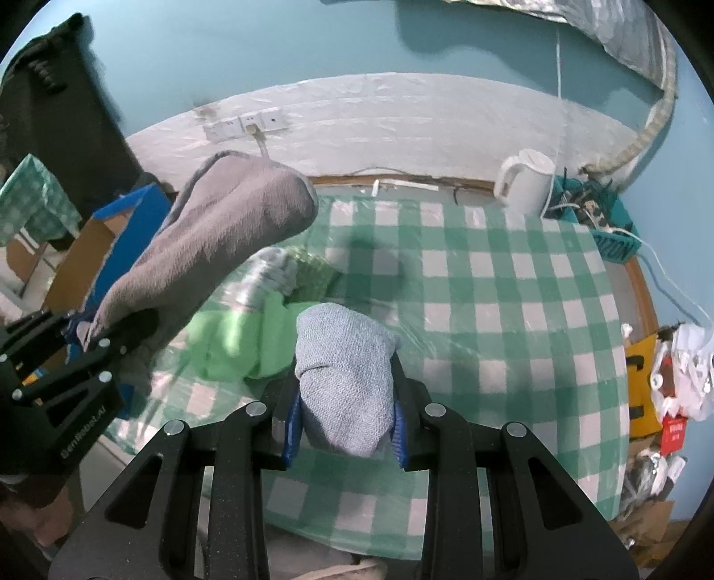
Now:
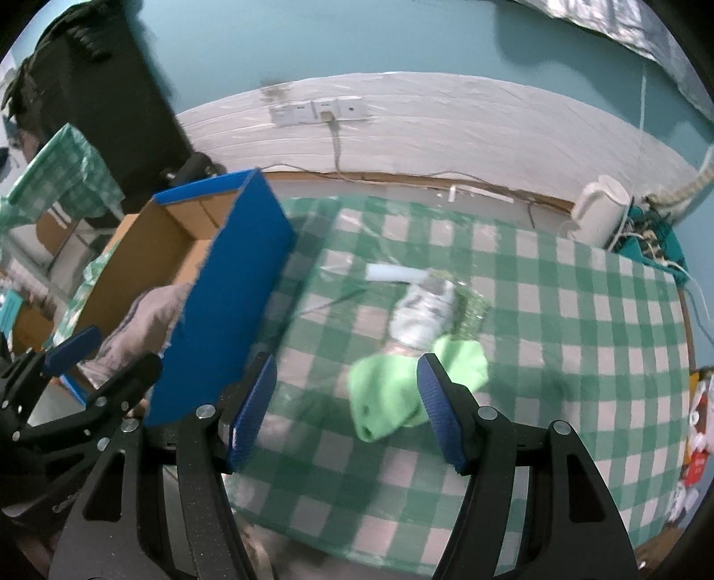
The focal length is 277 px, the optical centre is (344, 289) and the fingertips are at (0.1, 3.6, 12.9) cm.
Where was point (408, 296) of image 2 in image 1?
[252, 266]
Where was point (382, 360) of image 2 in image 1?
[220, 316]
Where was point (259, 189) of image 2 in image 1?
[156, 200]
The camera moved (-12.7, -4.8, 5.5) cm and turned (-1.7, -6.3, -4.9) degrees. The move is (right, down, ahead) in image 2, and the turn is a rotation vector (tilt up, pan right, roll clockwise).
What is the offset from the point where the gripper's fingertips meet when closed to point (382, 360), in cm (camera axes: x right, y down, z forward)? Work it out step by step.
In image 1: (220, 316)
Lens distortion: too large to triangulate
Depth by eye ≈ 21.3 cm
Right of the camera ≈ 3.0 cm
Down from the camera ≈ 5.7 cm
From the fingertips = (right, down, depth) - fingertips = (3.0, 5.7, 21.3) - (0.1, 3.6, 12.9) = (2.9, 2.1, 8.4) cm
Is that point where the fingertips would close? no
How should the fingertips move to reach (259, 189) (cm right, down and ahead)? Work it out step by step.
In image 1: (156, 200)
Lens distortion: too large to triangulate
Depth by eye ≈ 28.0 cm
Right of the camera ≈ -9.3 cm
Down from the camera ≈ -10.9 cm
From the fingertips = (right, down, depth) - fingertips = (-9.3, -10.9, 28.0) - (0.1, 3.6, 12.9) = (-9.4, -14.5, 15.1) cm
Is that point where the fingertips would close? no
